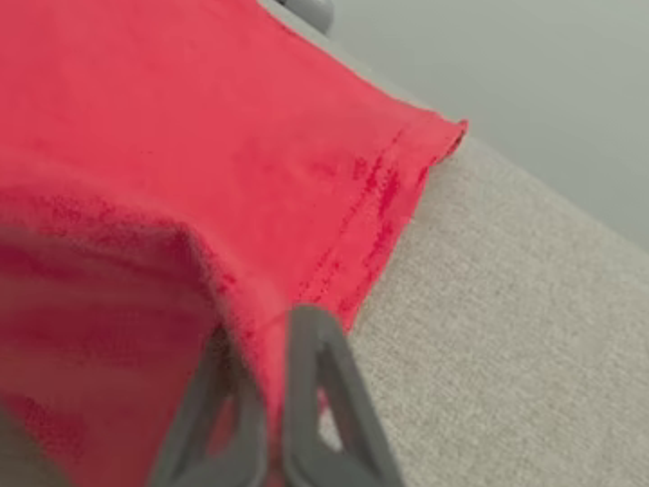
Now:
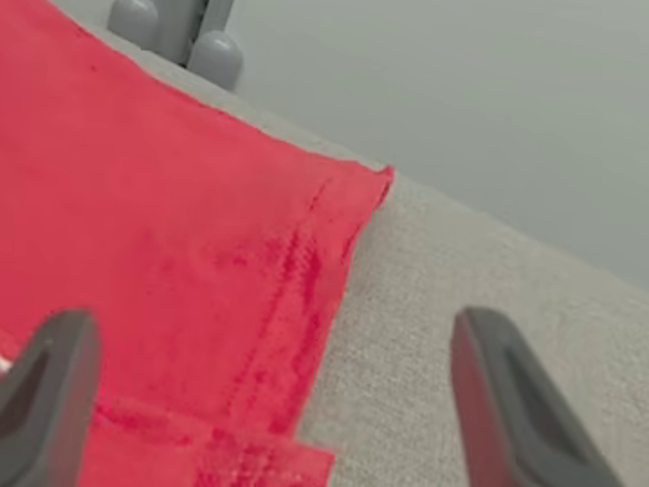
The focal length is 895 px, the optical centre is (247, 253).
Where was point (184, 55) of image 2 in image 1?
[282, 0]
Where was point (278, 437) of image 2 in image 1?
[344, 315]
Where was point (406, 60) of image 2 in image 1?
[489, 38]
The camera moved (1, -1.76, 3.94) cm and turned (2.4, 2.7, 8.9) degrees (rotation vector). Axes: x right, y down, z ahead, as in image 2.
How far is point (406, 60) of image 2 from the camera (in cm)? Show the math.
Same point in image 1: (489, 38)
Lens distortion: small
With the camera's turn undone = (489, 38) rotated by (-2.4, -2.7, -8.9) degrees = (410, 48)
Parallax in y = 48 - 60 = -12 px
Pixels from centre = 48 - 253 = -205 px
Depth = (focal length · move down - pixels from centre · move ahead) / parallax = (895 · (-1.76) - (-205) · 3.94) / (-12) = (-1575.2 - (-807.7)) / (-12) = -767.5 / (-12) = 64.0 cm
